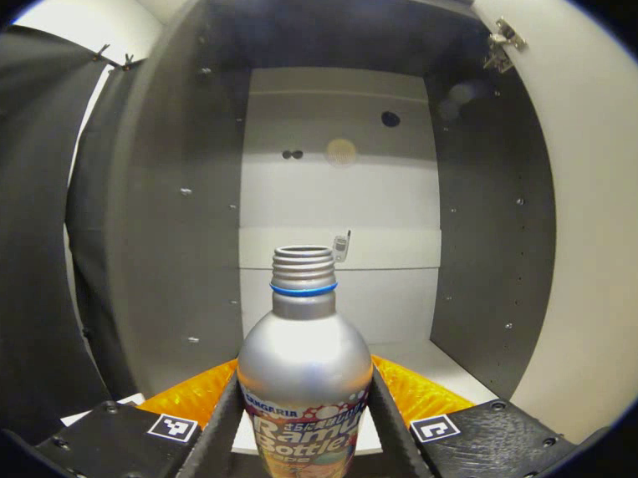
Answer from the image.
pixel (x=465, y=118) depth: 32 centimetres
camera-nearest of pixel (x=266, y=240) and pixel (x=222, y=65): Pixel (x=222, y=65)
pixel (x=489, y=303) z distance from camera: 28 centimetres
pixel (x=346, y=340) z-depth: 10 centimetres
